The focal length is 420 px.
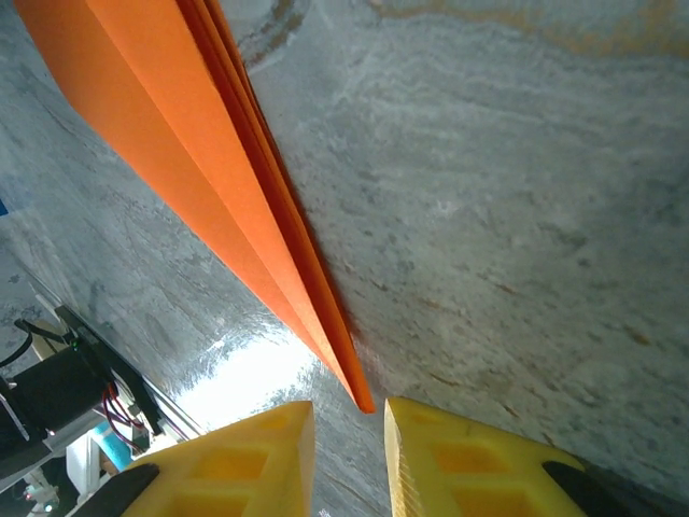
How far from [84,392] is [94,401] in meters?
0.015

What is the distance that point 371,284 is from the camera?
0.079 meters

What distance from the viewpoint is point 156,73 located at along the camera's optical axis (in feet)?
0.307

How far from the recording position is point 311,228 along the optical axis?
3.27 inches

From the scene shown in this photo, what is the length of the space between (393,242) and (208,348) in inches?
4.78

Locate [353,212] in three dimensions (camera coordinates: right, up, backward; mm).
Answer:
(1, 8, -73)

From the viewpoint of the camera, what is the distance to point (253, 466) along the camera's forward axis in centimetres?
7.2

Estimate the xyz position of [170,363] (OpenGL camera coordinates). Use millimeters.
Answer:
(-95, -57, -228)

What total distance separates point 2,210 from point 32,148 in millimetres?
245

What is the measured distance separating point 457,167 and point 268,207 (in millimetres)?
43

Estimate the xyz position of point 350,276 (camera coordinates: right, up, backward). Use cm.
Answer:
(0.1, -0.3, -8.2)

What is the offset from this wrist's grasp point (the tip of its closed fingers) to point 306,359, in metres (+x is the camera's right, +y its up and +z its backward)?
(-0.012, 0.009, -0.019)

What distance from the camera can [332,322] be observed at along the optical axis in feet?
0.297

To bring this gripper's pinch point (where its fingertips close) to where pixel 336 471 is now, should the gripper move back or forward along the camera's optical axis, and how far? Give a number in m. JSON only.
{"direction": "forward", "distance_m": 0.043}

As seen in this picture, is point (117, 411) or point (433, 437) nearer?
point (433, 437)

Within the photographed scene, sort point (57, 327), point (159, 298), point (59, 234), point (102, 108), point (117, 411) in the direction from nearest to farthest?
1. point (102, 108)
2. point (159, 298)
3. point (59, 234)
4. point (117, 411)
5. point (57, 327)

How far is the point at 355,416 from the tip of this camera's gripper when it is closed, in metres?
0.016

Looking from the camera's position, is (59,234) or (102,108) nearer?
(102,108)

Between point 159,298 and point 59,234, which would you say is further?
point 59,234

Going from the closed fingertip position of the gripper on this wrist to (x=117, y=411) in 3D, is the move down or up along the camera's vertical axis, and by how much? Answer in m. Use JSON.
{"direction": "down", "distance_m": 0.109}

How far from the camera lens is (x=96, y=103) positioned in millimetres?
127

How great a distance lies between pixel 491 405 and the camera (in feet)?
0.237

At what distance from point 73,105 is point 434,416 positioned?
0.150 metres

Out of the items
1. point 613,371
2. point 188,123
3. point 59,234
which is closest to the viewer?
point 613,371

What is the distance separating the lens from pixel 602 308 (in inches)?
2.00

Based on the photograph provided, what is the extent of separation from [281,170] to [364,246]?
2.2 centimetres

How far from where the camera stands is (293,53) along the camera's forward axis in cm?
6.5
